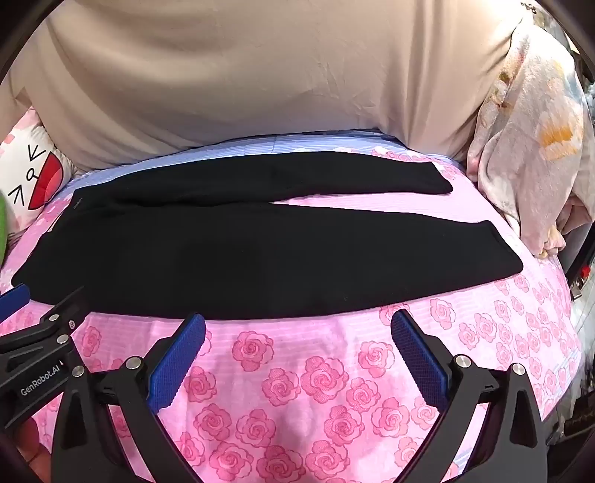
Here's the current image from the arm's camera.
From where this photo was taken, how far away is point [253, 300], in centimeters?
Depth: 21 cm.
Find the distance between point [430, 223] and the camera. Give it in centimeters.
Point [430, 223] sits about 29 cm away.
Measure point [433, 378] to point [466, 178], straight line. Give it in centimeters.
Looks like 57 cm.
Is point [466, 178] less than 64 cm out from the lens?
yes
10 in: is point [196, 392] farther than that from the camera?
no
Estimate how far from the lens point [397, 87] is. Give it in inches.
Roughly 15 in.
